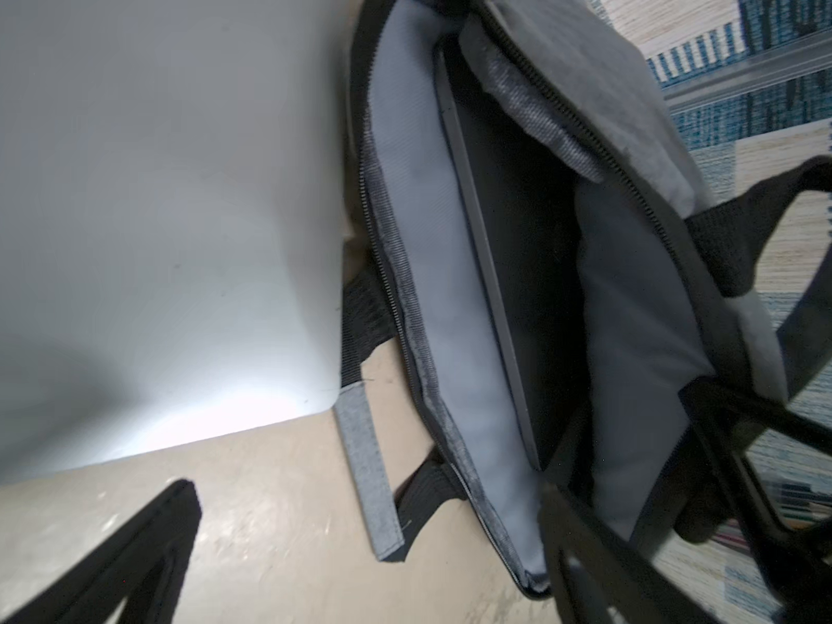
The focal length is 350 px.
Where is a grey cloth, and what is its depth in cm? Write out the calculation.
Location: (354, 419)
Edge pixels: (345, 387), (390, 554)
Apparent size = √((390 − 345)² + (554 − 387)²) = 173 px
Actual size ≈ 10.0 cm
Depth = focal length × actual size ÷ apparent size = 350 × 10.0 ÷ 173 = 20.2 cm
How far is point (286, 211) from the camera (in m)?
0.15
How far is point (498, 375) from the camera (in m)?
0.24
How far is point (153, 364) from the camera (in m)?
0.12
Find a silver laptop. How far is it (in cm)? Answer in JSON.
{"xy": [115, 144], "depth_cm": 11.0}
